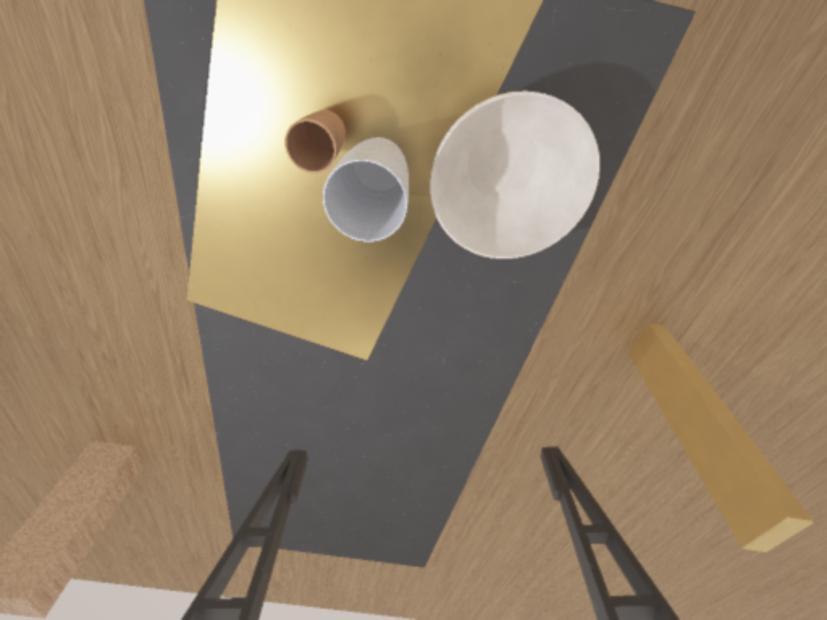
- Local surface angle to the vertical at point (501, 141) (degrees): 90
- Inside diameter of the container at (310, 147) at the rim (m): 0.048
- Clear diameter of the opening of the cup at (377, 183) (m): 0.078
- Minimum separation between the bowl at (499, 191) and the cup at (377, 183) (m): 0.023
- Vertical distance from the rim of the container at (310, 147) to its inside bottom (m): 0.069
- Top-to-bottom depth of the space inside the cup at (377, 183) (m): 0.122
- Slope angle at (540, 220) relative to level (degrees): 61
